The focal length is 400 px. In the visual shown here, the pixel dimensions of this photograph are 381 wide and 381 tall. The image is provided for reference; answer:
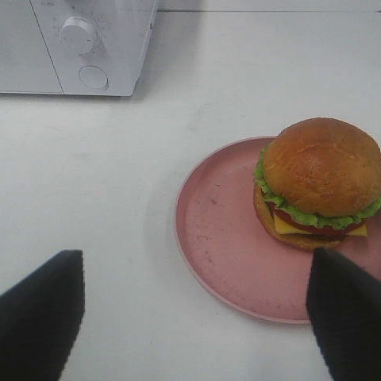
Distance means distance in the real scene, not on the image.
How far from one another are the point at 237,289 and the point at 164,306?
68mm

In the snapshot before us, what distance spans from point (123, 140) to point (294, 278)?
0.856 feet

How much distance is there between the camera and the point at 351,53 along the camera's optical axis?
59.3cm

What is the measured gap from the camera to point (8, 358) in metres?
0.08

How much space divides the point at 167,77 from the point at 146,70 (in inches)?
1.39

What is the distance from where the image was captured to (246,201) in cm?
42.8

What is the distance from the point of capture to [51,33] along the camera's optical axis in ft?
1.49

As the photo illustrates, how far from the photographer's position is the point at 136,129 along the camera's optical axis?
0.51 meters

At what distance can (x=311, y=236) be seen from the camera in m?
0.37

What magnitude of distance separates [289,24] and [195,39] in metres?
0.16

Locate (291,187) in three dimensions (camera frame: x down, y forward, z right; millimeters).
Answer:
(-3, 341, 87)

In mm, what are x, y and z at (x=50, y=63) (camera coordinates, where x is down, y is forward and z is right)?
(-158, 490, -173)

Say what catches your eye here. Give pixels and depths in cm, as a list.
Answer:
- burger (321, 178): 32.9 cm
- pink plate (219, 230): 40.8 cm

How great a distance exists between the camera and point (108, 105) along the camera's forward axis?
21.14 inches

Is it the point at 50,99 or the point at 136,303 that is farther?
the point at 50,99

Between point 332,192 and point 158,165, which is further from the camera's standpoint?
point 158,165

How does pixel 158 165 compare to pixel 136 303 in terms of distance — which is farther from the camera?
pixel 158 165

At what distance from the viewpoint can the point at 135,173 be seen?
46.1 centimetres
